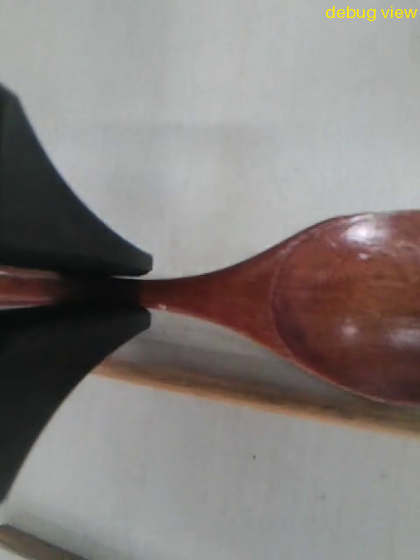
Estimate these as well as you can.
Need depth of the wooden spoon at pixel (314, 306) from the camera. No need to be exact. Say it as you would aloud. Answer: ninety-three millimetres
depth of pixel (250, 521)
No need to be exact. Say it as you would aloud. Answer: one hundred twenty-one millimetres
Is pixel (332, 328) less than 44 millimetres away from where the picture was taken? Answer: no
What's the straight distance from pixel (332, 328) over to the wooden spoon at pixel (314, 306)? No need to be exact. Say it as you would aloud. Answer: six millimetres
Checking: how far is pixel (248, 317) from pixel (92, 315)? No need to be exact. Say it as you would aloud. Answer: thirty-four millimetres
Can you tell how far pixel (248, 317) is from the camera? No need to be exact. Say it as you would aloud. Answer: ninety-eight millimetres
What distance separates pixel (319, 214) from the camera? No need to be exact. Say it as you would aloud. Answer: one hundred eighteen millimetres
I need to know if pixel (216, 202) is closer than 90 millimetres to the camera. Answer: no
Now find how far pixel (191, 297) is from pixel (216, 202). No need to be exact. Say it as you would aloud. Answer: forty millimetres
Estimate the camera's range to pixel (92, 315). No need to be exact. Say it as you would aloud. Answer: eighty-five millimetres
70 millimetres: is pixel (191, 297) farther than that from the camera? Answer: yes
